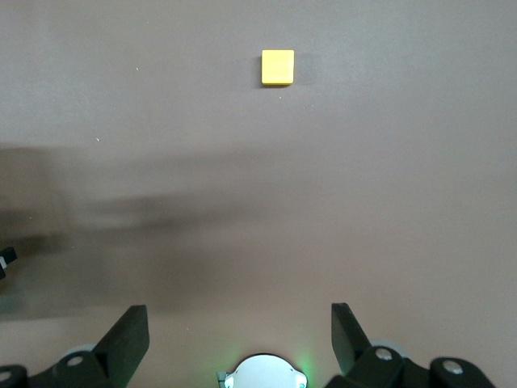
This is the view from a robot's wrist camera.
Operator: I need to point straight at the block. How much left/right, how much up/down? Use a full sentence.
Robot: Aligning the claw with the block in the tool frame takes 42 millimetres to the right and 223 millimetres up.
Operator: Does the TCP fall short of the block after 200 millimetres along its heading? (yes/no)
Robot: Yes
